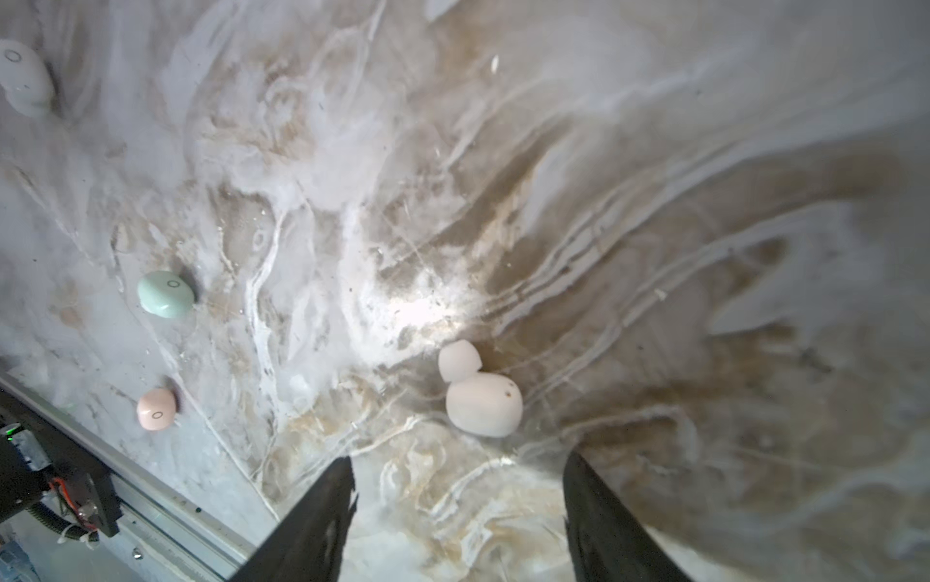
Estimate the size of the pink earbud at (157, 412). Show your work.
True span ~ 2.1 cm
Edge pixels: (153, 388), (160, 429)
Span in the image = sqrt((160 - 153)**2 + (429 - 388)**2) = 42 px
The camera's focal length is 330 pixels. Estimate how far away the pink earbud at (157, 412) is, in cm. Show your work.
Distance from the camera = focal length * true span / span in the image = 330 * 2.1 / 42 = 16.5 cm
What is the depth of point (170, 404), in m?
0.174
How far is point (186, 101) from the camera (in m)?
0.116
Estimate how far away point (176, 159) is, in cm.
12.6
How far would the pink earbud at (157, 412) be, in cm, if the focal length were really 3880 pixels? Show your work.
Distance from the camera = focal length * true span / span in the image = 3880 * 2.1 / 42 = 194.0 cm
